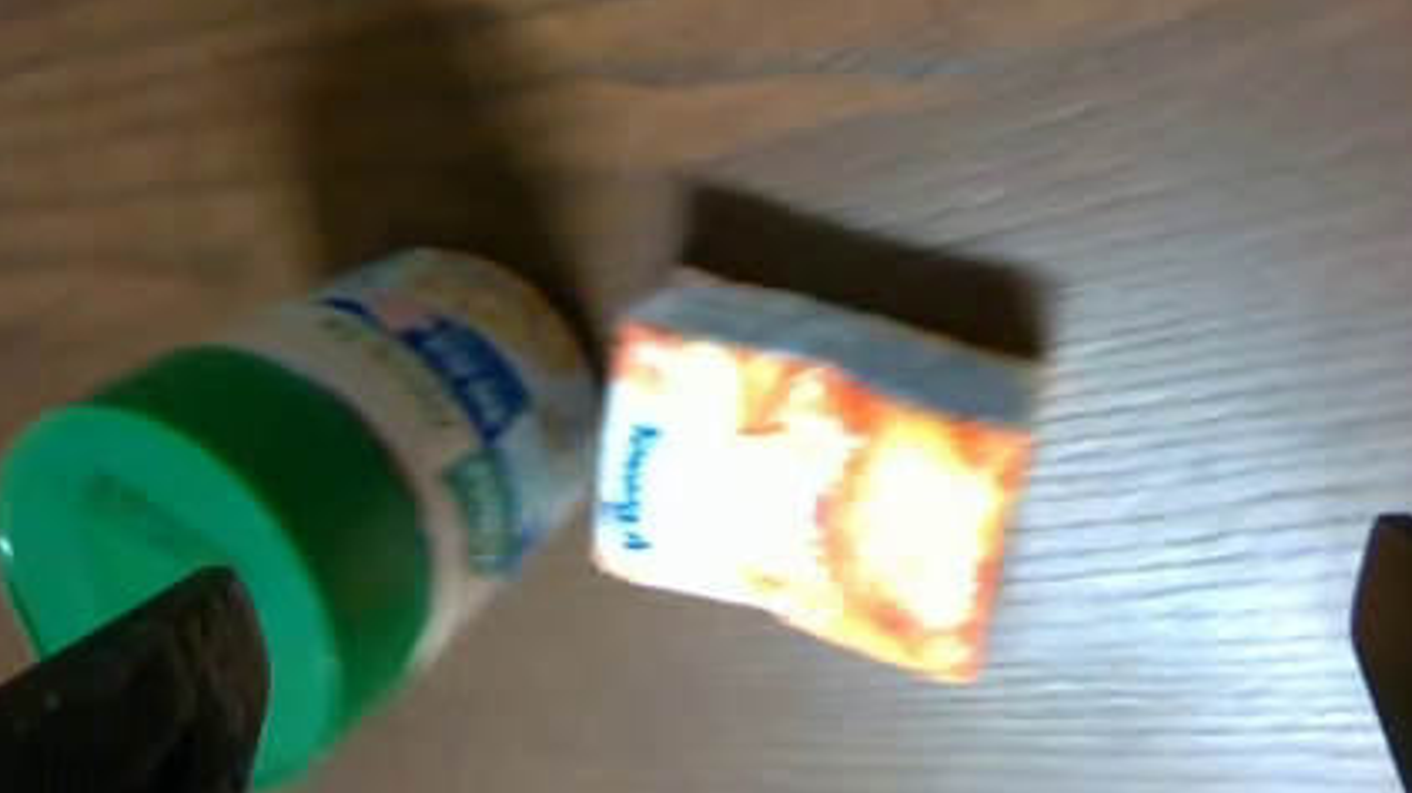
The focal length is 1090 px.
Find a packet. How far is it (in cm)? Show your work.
Pixel: (814, 429)
Endpoints: (609, 408), (1006, 528)
Apparent span = sqrt((1006 - 609)**2 + (528 - 408)**2) = 415 px
Physical span ~ 6.8 cm
Depth = focal length * physical span / apparent span = 1090 * 6.8 / 415 = 17.9 cm
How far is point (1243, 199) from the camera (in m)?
0.17
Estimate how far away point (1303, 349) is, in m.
0.18
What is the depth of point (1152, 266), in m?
0.18
